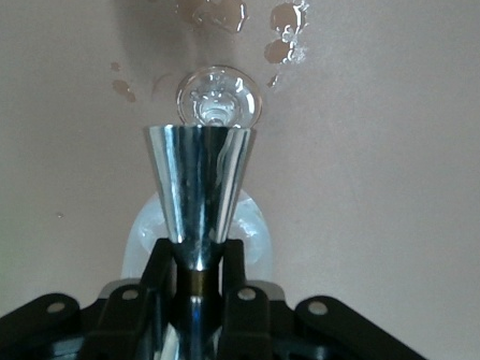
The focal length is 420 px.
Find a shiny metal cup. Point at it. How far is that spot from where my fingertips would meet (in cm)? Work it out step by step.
Where the fingertips would meet: at (198, 280), depth ≈ 16.4 cm
Shiny metal cup: at (198, 160), depth ≈ 12.9 cm
Ahead = object depth − fingertip depth = 12.9 − 16.4 = -3.5 cm
Right of the fingertips ≈ 0.2 cm
Down from the fingertips ≈ -5.1 cm
Straight-line distance = √(ahead² + right² + down²) = √((-3.5)² + 0.2² + (-5.1)²) = 6.2 cm
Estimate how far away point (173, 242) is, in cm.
13.9
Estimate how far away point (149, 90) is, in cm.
33.2
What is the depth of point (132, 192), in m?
0.40
